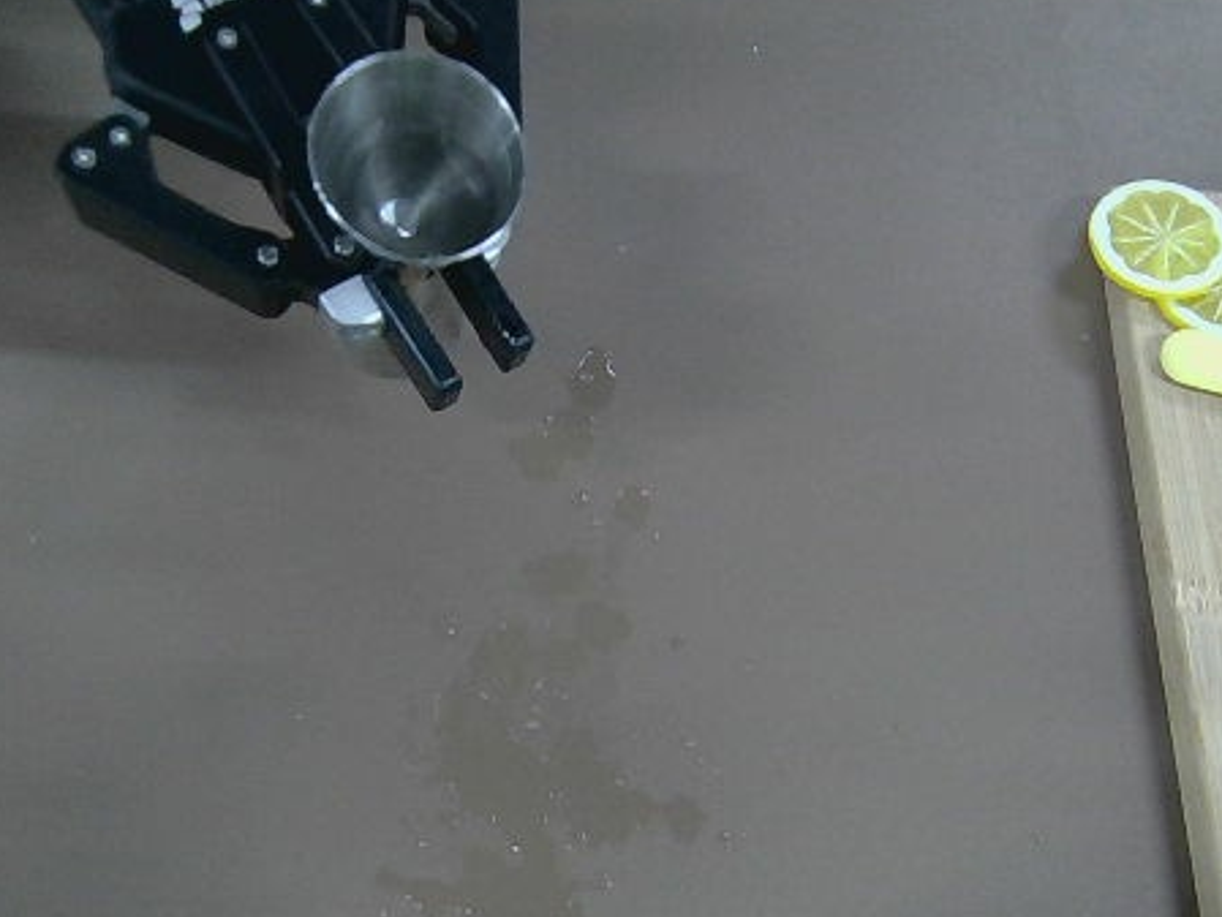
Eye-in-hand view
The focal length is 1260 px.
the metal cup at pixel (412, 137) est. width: 0.048 m
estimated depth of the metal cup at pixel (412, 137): 0.298 m
